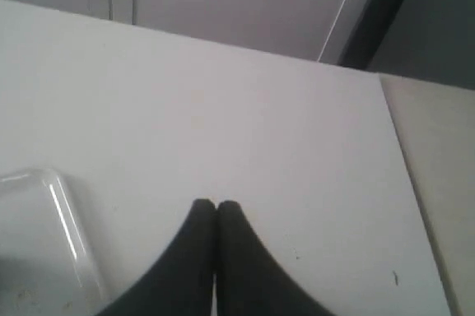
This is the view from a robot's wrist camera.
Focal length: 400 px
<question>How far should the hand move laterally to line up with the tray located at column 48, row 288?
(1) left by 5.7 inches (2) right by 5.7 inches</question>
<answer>(1) left by 5.7 inches</answer>
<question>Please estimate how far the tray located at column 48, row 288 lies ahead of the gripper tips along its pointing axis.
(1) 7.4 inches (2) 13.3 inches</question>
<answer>(1) 7.4 inches</answer>
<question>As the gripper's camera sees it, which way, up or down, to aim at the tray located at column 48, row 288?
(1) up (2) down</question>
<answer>(2) down</answer>
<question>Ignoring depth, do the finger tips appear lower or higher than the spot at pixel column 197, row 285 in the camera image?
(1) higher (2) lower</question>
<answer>(1) higher</answer>
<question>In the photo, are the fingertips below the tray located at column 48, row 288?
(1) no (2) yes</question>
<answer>(1) no</answer>
